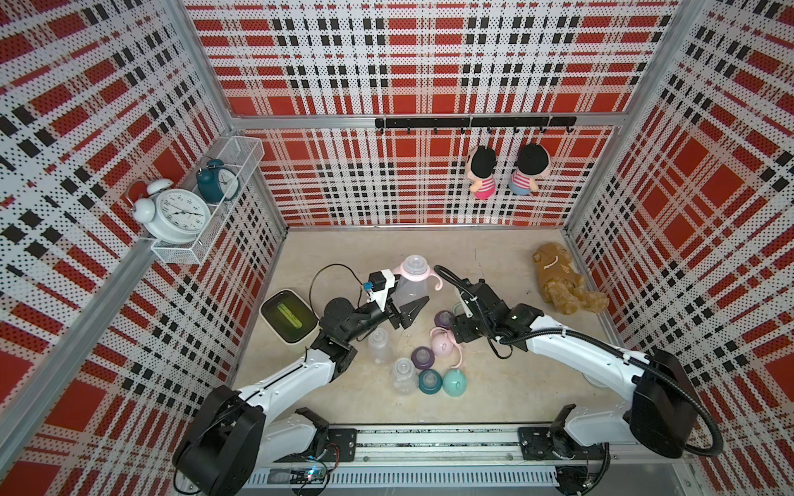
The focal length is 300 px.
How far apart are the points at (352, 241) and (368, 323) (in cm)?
61.5
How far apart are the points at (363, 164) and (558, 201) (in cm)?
76.1
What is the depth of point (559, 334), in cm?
53.1
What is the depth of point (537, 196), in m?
1.18
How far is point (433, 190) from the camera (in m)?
1.17
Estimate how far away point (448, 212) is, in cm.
126.2
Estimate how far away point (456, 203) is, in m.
1.23
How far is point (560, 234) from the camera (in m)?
1.22
